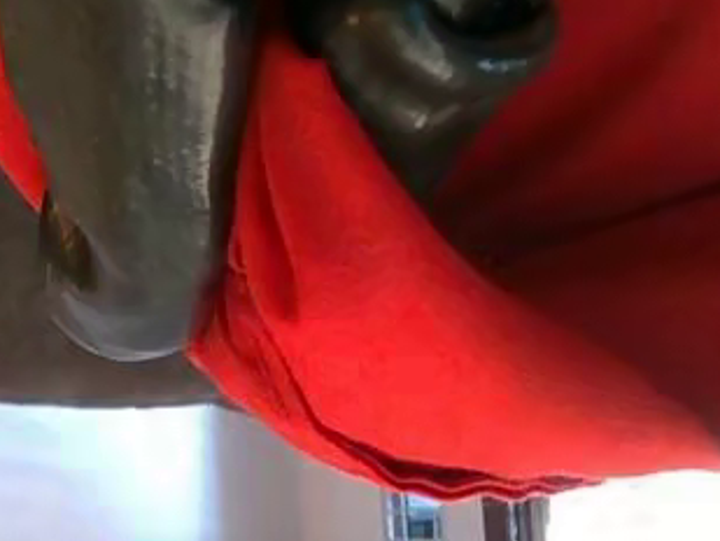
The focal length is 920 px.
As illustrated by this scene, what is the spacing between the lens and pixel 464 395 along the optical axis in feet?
0.22

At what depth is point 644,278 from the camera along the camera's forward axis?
8.8 cm

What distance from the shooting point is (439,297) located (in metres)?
0.06

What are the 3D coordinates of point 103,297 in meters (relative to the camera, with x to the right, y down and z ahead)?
(-0.020, 0.002, 0.070)

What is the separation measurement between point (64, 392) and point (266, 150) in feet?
1.98

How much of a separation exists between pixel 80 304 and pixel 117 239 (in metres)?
0.01

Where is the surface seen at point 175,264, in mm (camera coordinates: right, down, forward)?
(-13, 0, 64)

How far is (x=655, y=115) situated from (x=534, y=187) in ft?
0.04

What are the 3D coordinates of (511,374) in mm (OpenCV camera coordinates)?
(11, 8, 68)

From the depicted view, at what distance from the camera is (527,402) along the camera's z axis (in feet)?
0.23

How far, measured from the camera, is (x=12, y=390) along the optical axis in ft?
1.95

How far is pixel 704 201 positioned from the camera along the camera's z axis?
92 mm

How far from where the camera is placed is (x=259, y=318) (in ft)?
0.22

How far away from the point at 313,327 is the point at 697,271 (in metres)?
0.04

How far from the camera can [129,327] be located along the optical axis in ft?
0.24

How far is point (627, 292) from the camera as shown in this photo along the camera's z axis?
0.287 feet
